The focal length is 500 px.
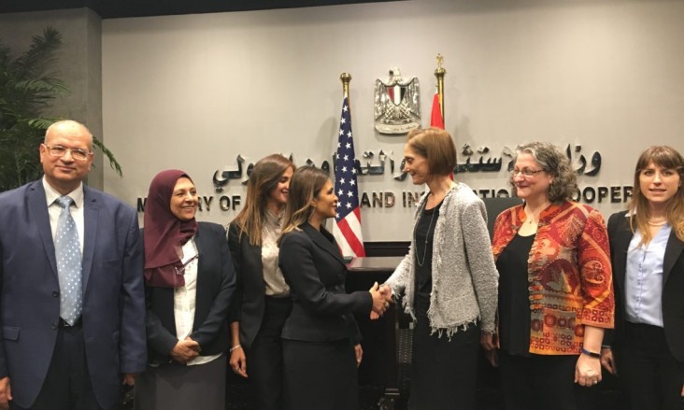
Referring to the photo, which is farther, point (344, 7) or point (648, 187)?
point (344, 7)

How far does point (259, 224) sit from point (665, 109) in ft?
13.1

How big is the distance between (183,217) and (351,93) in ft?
9.91

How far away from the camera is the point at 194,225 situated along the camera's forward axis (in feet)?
6.89

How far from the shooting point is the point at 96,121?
16.1 feet

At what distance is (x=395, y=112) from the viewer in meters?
4.66

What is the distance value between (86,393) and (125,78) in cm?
392

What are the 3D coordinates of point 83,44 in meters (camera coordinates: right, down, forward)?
(-2.46, -1.53, 4.75)

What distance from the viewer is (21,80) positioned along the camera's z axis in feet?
14.9

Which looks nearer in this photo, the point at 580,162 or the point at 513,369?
the point at 513,369

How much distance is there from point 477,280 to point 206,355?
111 cm

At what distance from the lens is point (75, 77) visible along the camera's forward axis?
15.5 feet

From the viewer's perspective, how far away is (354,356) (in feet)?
6.82

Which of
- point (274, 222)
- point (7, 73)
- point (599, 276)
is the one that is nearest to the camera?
point (599, 276)

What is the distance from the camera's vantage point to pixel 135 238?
1.96 metres

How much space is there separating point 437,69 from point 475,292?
3.10 meters

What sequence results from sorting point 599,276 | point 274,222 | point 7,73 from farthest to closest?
point 7,73
point 274,222
point 599,276

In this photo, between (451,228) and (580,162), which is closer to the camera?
(451,228)

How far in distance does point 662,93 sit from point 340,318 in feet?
13.1

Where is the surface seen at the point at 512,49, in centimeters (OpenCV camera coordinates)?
(157, -143, 458)

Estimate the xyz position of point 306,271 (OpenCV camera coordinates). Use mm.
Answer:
(-134, 253, 1905)

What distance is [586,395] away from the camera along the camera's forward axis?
1.74 meters

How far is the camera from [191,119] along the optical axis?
4.94 m
